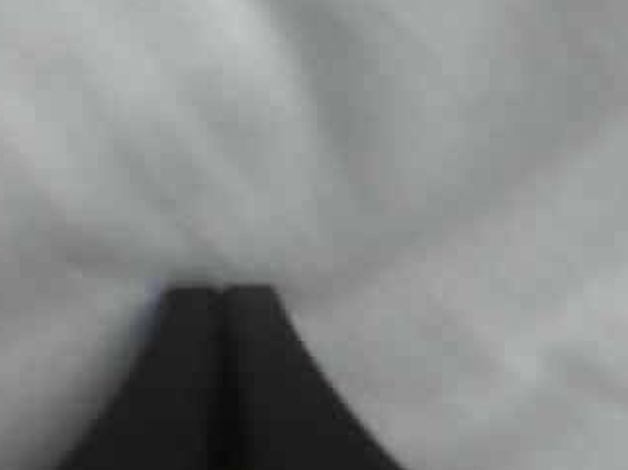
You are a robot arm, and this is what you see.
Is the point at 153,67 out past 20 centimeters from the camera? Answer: No
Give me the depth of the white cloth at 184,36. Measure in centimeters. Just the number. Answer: 11.1
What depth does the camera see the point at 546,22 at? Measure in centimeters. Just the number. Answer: 12.9
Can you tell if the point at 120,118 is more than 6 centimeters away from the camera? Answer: Yes
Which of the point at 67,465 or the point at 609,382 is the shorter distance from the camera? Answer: point at 67,465
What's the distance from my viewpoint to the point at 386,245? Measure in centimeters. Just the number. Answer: 12.8
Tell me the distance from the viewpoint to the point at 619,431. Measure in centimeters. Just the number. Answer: 14.5
